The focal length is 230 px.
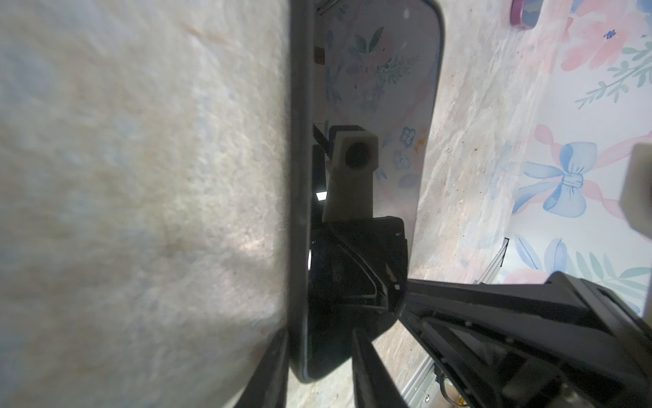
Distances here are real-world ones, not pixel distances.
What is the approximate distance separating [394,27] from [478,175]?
0.211m

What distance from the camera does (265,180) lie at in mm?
73

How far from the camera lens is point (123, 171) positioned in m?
0.049

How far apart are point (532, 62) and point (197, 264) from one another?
42.0 centimetres

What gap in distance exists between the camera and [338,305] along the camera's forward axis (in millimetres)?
106

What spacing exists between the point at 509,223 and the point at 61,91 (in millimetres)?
732

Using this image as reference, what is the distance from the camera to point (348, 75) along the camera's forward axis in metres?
0.083

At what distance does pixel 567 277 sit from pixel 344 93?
6.06 inches

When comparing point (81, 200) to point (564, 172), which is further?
point (564, 172)

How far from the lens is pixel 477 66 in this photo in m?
0.169

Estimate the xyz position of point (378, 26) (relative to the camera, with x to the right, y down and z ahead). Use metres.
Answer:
(0.022, -0.065, 0.086)

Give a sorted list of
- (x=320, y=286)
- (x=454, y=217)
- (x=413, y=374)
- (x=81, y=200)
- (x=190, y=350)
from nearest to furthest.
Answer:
(x=81, y=200), (x=190, y=350), (x=320, y=286), (x=454, y=217), (x=413, y=374)

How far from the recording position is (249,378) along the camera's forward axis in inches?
3.48

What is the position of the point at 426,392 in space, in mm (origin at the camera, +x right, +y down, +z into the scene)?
(149, 238, 316)

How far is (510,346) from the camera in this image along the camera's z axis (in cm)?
9.6

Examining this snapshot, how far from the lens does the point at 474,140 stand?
0.681 feet

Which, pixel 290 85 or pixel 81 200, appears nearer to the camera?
pixel 81 200

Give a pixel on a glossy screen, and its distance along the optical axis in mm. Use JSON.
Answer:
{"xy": [381, 88], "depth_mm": 96}
